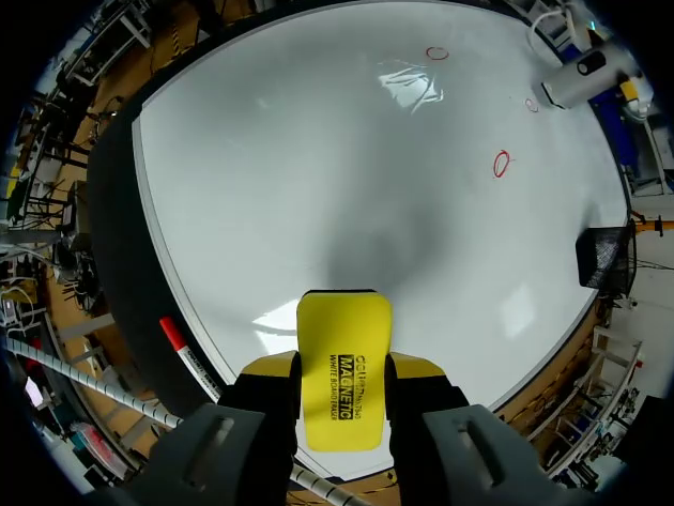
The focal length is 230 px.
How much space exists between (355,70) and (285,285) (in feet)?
0.724

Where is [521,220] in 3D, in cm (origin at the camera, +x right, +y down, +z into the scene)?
(19.4, -3.5, 17.7)

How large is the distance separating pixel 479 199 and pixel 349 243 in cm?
13.1

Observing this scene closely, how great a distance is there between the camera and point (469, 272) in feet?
0.585

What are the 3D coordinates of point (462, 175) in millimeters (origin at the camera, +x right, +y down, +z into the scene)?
(115, -72, 176)

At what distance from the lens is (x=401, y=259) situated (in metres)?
0.178

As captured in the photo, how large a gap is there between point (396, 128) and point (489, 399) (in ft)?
1.038

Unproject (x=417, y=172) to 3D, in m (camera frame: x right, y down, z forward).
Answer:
(0.069, -0.069, 0.176)

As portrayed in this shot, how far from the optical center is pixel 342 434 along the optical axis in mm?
93

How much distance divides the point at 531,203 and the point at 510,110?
4.83 inches

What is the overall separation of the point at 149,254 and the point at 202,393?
0.534 feet

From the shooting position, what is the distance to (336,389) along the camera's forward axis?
0.315ft

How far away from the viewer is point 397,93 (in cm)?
17.4

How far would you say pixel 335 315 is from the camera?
100mm

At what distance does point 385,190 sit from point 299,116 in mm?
104

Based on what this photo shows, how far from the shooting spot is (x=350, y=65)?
0.569ft

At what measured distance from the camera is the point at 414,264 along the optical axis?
17.8 centimetres

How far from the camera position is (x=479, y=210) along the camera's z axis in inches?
6.97
